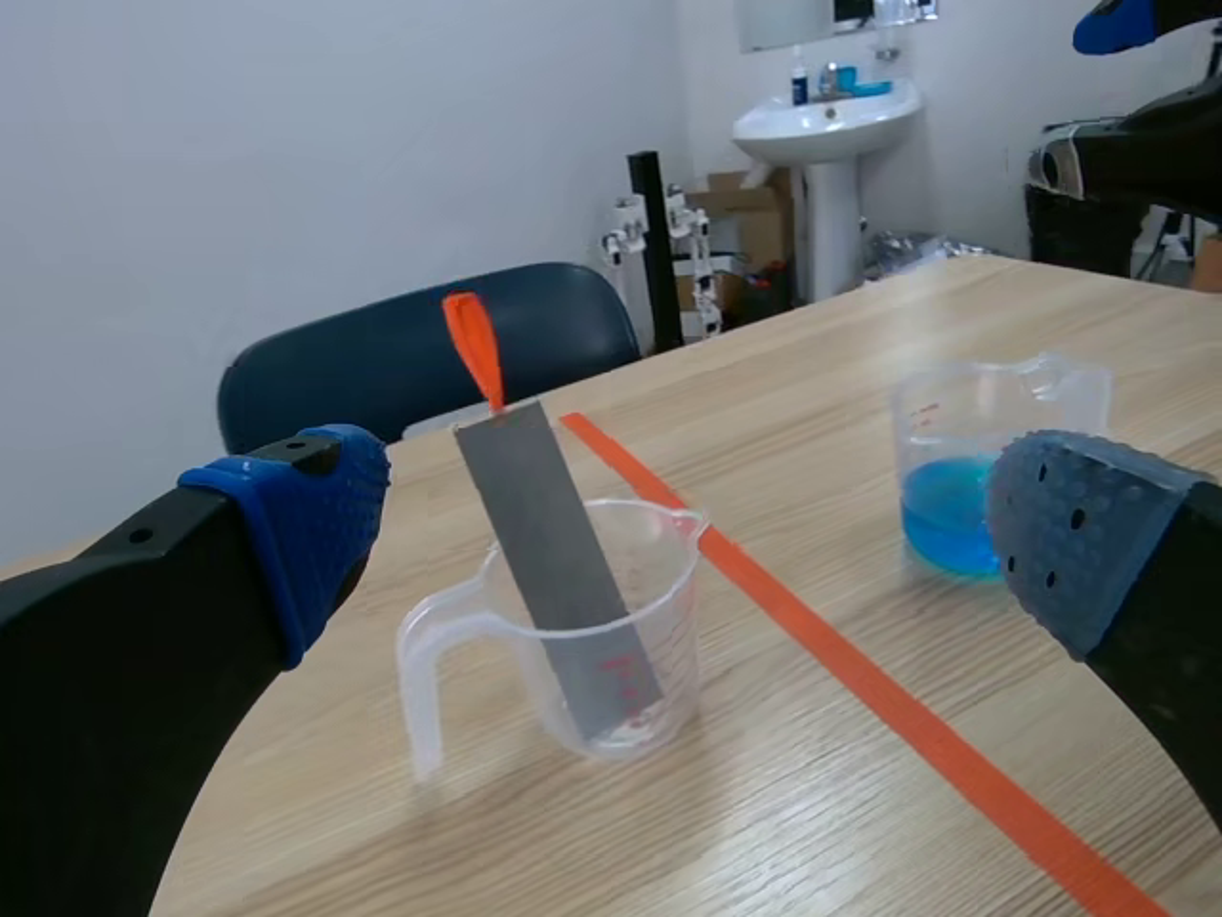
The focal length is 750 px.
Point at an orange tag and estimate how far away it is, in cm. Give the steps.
Pixel: (472, 344)
Edge pixels: (459, 294), (498, 411)
Apparent size = √((498 − 459)² + (411 − 294)²) = 123 px
Physical size ≈ 5.6 cm
Distance from the camera = focal length × physical size ÷ apparent size = 750 × 5.6 ÷ 123 = 34.1 cm
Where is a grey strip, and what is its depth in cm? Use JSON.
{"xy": [545, 545], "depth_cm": 33.4}
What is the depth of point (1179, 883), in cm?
24.7
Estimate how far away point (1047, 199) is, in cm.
214.1
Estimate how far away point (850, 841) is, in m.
0.277
